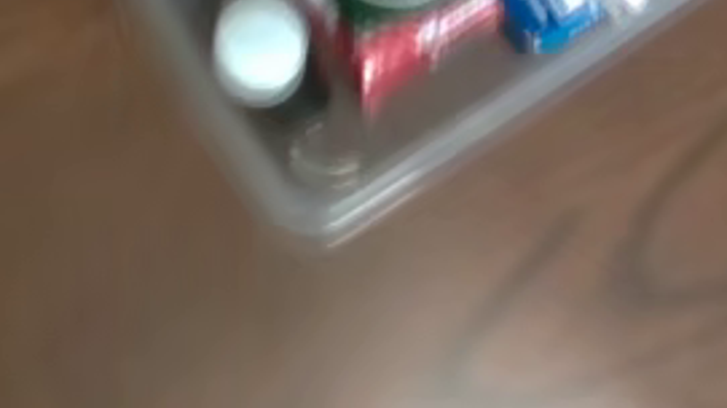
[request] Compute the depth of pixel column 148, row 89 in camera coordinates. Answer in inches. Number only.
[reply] 15.7
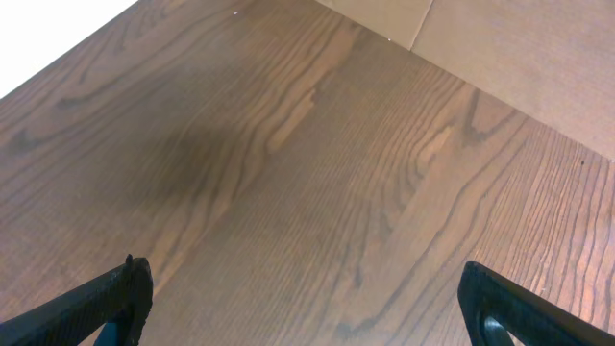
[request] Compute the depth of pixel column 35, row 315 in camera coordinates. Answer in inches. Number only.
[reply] 2.4
